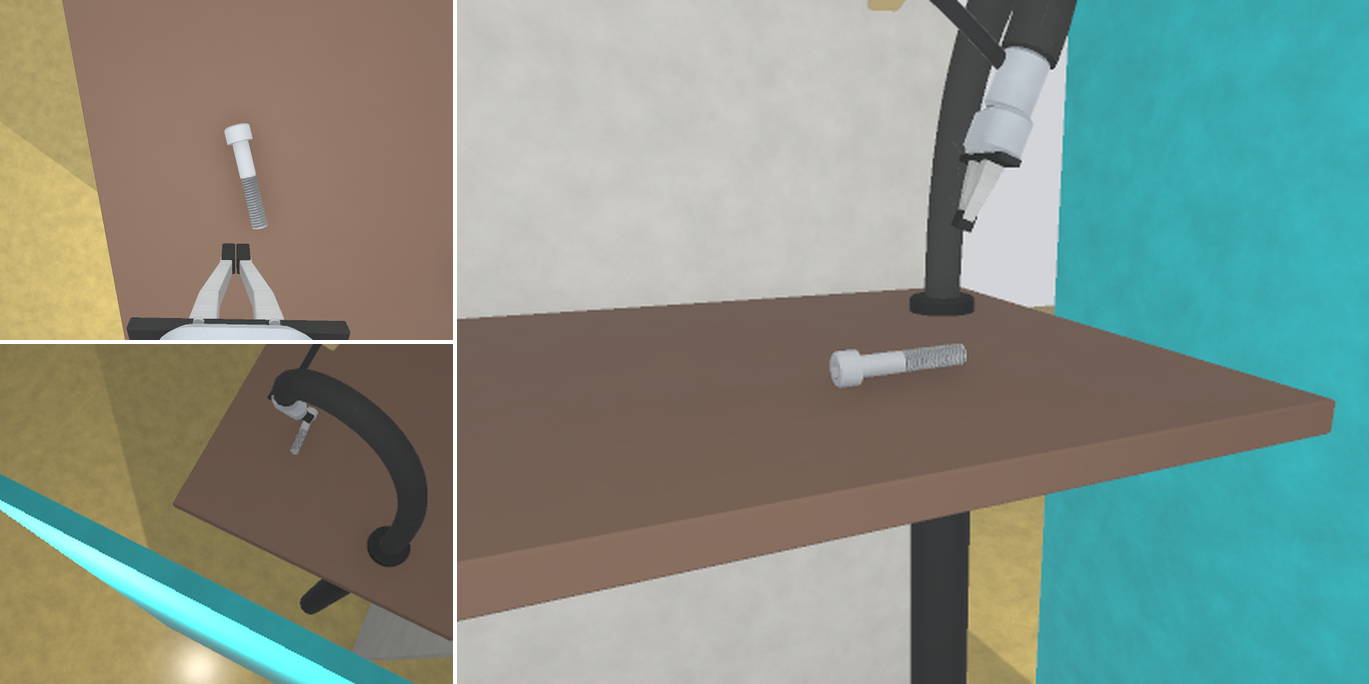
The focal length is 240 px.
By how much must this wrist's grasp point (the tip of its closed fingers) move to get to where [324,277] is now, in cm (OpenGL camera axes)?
(11.7, -7.8, -13.1)

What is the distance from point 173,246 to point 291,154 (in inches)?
7.50

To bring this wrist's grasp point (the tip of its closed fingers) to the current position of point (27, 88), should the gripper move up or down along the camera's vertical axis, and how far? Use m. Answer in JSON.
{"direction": "up", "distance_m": 0.479}

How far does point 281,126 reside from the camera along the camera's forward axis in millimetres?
298

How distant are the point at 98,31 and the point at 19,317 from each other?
1.633m

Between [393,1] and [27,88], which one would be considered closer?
[393,1]

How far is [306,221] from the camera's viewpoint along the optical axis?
0.299m

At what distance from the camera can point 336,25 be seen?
0.295m

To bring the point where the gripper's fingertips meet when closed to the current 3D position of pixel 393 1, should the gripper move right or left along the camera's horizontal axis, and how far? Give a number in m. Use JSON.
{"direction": "right", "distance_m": 0.201}

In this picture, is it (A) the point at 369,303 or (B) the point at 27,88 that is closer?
(A) the point at 369,303

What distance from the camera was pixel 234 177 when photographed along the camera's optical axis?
30.0cm

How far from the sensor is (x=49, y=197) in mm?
1236

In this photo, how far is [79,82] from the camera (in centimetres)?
30.1

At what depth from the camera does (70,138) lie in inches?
48.44

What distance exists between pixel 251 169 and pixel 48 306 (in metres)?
1.547

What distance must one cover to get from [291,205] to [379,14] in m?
0.261

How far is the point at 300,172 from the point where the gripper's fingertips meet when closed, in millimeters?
166

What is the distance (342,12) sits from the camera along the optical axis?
11.60 inches

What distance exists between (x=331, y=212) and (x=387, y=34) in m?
0.233

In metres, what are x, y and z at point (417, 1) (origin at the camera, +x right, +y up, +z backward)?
(0.237, 0.209, -0.293)

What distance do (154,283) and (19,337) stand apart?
1.562 metres

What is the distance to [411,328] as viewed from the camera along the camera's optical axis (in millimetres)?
298

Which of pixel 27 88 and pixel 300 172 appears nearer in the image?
pixel 300 172

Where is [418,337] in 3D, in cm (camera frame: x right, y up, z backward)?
(24.3, -21.0, -29.8)

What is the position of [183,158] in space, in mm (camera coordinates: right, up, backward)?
(-55, 15, -300)
